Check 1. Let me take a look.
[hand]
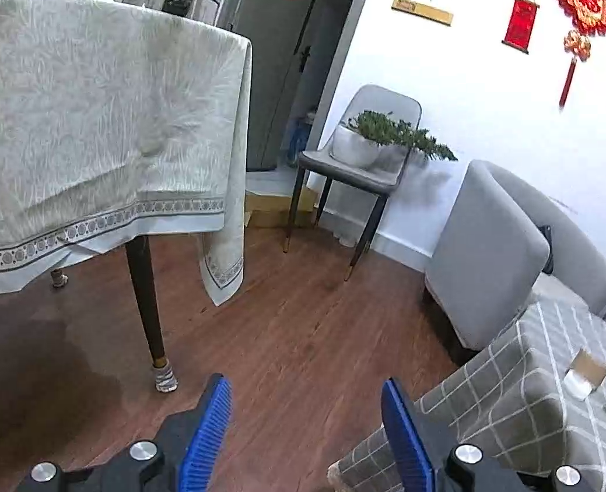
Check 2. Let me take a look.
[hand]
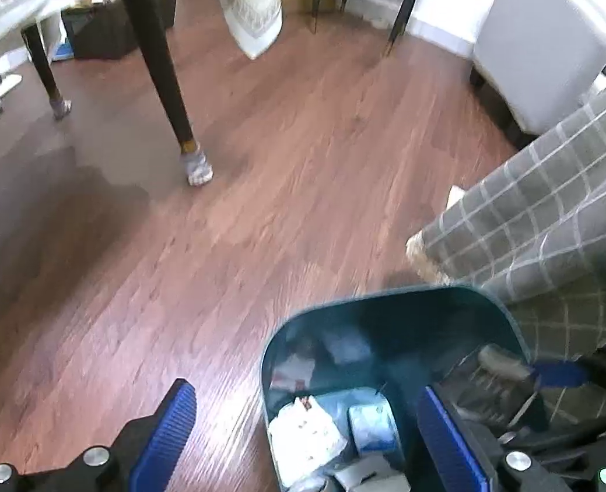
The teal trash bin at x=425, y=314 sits 31.4 cm from the camera.
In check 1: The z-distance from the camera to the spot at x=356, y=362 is 101.7 cm.
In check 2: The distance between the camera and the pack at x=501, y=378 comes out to 18.8 cm.
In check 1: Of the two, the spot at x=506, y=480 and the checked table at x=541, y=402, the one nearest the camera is the spot at x=506, y=480.
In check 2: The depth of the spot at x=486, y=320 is 28.8 cm.
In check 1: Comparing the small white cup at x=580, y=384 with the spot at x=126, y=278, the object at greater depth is the spot at x=126, y=278.
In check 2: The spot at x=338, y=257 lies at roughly 62.9 cm from the camera.
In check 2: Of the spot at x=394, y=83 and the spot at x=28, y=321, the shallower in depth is the spot at x=28, y=321.
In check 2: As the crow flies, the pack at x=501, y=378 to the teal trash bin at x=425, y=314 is 12.7 cm.
